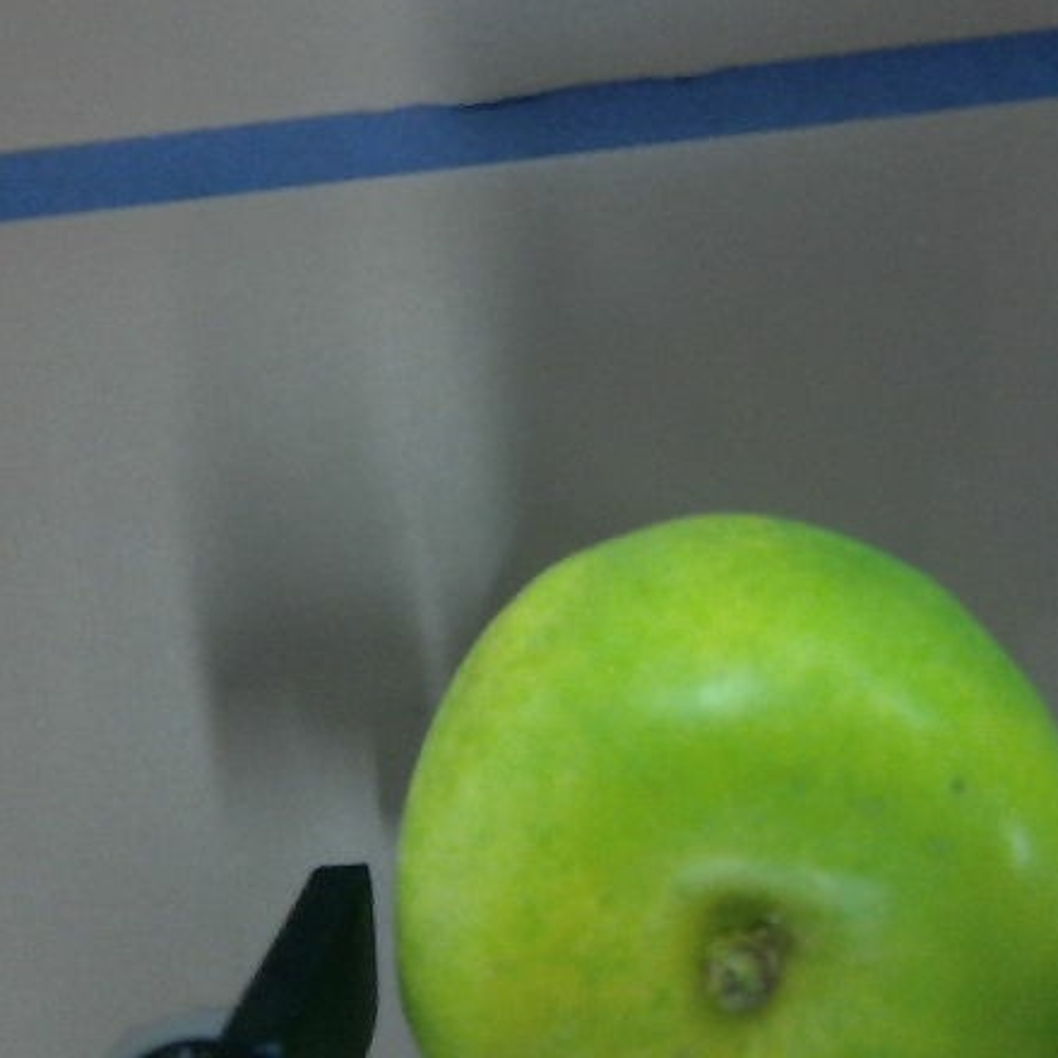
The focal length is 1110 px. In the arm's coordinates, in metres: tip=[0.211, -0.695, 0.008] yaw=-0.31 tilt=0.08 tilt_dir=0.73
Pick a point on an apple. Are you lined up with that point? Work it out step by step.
Apple: at (751, 809)
Going straight down, the gripper lands at: (706, 885)
Error right in the picture ≈ 0.001 m
Error up in the picture ≈ 0.024 m
Picture right, in the arm's axes = (cos(yaw), sin(yaw)) = (cos(-0.31), sin(-0.31)) = (0.952, -0.305)
Picture up, in the arm's axes = (-sin(yaw), cos(yaw)) = (0.305, 0.952)
Move = error right × picture right + error up × picture up = 0.001 × (0.952, -0.305) + 0.024 × (0.305, 0.952) = (0.008, 0.023) m
New position = tip + move = (0.211, -0.695) + (0.008, 0.023) = (0.219, -0.672) m
Distance to move = √(0.008² + 0.023²) = 0.024 m
Lined up (within 0.02 m)? 0.024 ≥ 0.02, so no
